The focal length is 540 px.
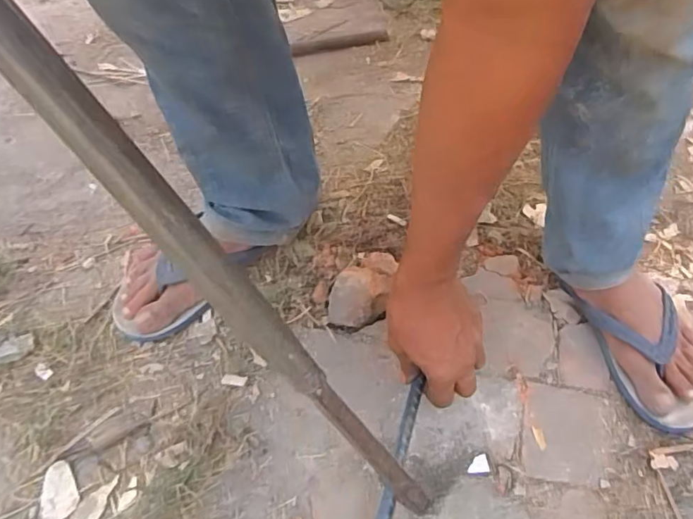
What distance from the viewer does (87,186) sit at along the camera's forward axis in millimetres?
791

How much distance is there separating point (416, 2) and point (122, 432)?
34.31 inches

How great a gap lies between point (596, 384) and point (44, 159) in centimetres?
79.0

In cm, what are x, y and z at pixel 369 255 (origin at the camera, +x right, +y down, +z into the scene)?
(3.4, -0.6, 67.7)

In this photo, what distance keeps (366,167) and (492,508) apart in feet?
1.545

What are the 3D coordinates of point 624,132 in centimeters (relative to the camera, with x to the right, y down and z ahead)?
(23.7, -10.8, 41.6)

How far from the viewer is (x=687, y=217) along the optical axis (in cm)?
72.1

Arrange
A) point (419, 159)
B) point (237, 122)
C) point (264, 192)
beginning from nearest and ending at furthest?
point (419, 159) < point (237, 122) < point (264, 192)

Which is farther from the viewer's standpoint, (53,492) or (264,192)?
(264,192)

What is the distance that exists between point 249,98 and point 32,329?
1.159 ft

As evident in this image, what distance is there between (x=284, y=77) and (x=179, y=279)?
0.251 m

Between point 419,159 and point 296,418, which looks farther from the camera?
point 296,418

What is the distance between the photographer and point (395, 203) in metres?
0.739

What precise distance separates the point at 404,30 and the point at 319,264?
558 mm

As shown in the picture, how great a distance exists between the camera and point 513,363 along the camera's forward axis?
1.915 ft

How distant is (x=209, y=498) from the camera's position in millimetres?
533

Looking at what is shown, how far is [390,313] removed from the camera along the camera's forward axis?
487 millimetres

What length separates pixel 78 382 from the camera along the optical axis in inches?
24.42

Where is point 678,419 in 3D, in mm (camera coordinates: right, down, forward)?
(340, 165, 514)

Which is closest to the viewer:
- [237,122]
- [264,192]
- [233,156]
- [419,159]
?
[419,159]

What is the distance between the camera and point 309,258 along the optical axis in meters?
0.686

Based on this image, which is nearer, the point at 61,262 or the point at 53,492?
the point at 53,492

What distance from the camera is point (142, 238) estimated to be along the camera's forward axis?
729mm
